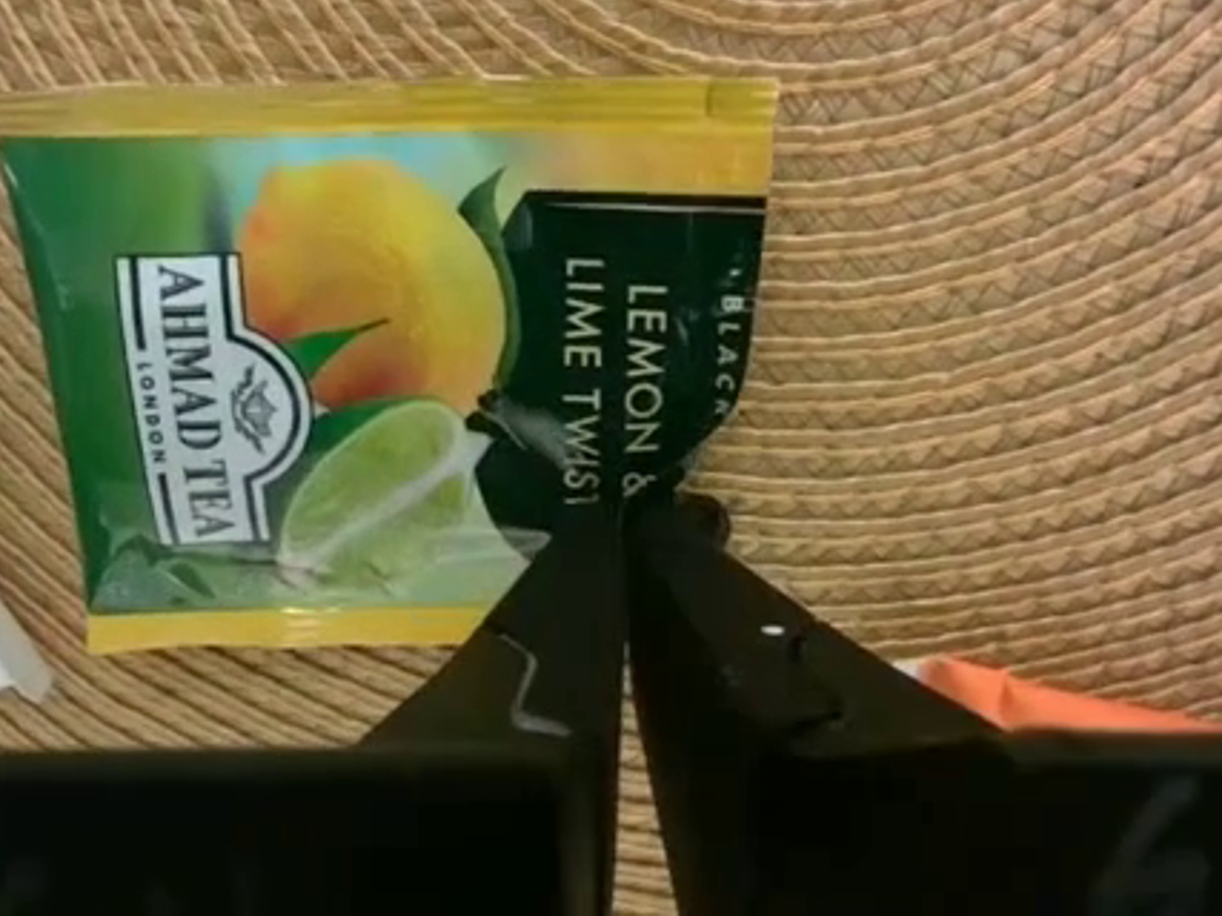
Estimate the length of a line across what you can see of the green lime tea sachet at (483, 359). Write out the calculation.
Physical size ≈ 7.8 cm
Edge pixels: (53, 370), (746, 353)
Apparent size = √((746 − 53)² + (370 − 353)²) = 693 px
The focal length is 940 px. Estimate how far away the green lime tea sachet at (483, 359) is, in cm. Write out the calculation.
Depth = focal length × physical size / apparent size = 940 × 7.8 / 693 = 10.6 cm
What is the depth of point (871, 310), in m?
0.100
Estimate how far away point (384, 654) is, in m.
0.121
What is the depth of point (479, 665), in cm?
6.8
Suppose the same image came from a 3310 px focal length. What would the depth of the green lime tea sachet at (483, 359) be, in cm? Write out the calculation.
Depth = focal length × physical size / apparent size = 3310 × 7.8 / 693 = 37.3 cm
